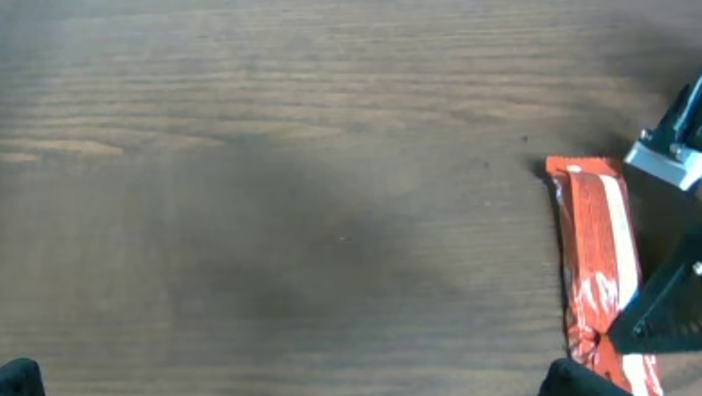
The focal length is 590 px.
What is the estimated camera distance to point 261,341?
348 millimetres

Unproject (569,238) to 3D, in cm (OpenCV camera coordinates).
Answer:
(13.7, 2.5, 38.7)

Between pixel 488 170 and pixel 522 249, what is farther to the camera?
pixel 488 170

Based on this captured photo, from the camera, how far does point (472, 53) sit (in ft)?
1.542

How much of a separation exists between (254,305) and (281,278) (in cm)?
2.4

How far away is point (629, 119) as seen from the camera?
17.59 inches

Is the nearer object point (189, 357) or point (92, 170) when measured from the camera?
point (189, 357)

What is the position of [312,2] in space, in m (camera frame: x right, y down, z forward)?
(-0.033, -0.165, 0.488)

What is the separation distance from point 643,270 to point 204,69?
13.24 inches

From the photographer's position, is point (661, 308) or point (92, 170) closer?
point (661, 308)

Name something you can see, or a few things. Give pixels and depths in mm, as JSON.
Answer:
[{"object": "snack bar", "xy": [600, 249], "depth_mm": 375}]

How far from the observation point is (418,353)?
0.353 m

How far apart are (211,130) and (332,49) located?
119 millimetres

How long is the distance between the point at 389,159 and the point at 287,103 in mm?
88

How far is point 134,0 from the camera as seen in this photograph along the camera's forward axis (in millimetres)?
478

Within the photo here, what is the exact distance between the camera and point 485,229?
0.396 meters

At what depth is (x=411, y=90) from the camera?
1.469ft

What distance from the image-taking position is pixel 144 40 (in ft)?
1.498
